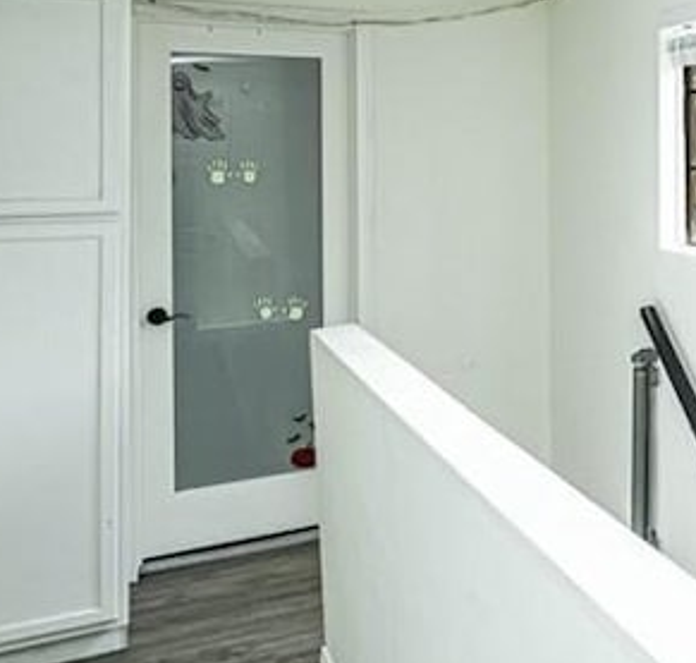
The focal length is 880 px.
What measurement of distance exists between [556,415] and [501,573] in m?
2.71

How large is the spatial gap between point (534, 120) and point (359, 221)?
0.92 meters

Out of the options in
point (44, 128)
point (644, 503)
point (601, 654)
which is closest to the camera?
point (601, 654)

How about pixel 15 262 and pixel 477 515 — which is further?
pixel 15 262

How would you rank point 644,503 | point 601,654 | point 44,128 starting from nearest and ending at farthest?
1. point 601,654
2. point 44,128
3. point 644,503

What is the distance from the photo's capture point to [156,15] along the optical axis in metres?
3.19

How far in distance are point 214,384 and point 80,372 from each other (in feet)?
2.81

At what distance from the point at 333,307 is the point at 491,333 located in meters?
0.72

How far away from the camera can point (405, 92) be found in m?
3.59

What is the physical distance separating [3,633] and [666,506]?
2.19 meters

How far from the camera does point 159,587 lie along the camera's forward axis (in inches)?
137

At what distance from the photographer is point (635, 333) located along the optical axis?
329 centimetres

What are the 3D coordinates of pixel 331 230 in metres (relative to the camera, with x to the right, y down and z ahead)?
(-0.07, -0.43, 3.66)

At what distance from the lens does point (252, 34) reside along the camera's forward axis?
3.36m

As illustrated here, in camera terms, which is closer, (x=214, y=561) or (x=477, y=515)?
(x=477, y=515)

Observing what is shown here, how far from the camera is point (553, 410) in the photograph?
12.9 feet

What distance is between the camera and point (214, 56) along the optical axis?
3.33 metres

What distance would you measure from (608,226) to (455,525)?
2191 mm

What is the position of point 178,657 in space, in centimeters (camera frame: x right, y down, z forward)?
(-55, 103, 301)

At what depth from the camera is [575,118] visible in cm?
358

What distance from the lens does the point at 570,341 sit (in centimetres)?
376

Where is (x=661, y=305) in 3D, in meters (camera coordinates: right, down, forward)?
(1.10, -0.10, 3.11)

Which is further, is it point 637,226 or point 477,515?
point 637,226
